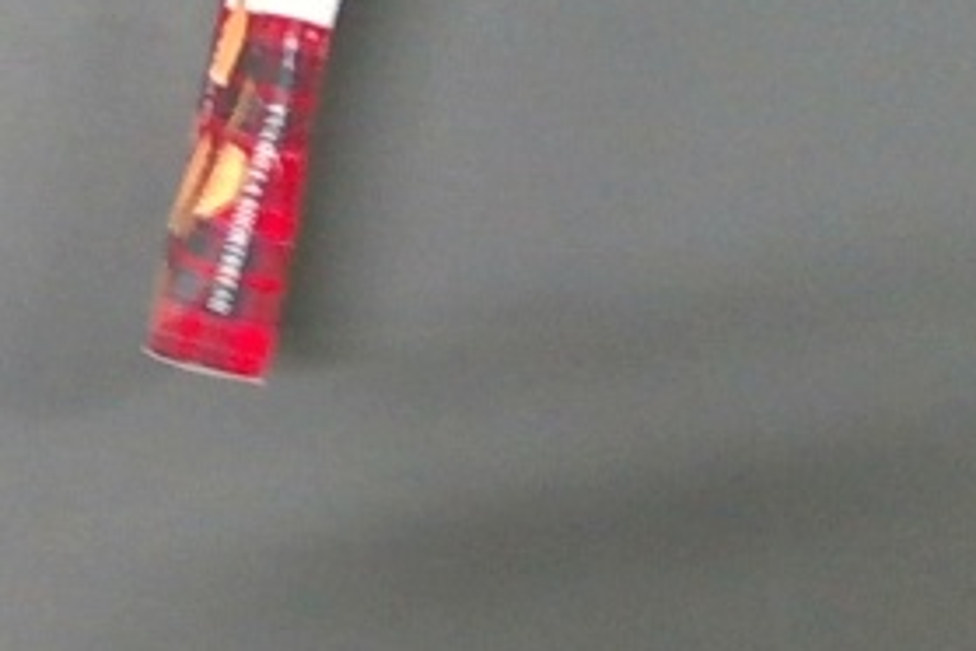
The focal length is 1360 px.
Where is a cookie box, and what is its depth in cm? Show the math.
Position in the image: (285, 43)
Endpoints: (218, 25), (330, 51)
Span in the image = sqrt((330 - 218)**2 + (51 - 25)**2) = 115 px
Physical span ~ 3.8 cm
Depth = focal length * physical span / span in the image = 1360 * 3.8 / 115 = 44.9 cm
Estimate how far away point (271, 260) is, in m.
0.439
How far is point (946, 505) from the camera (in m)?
0.575
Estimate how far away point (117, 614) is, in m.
0.584
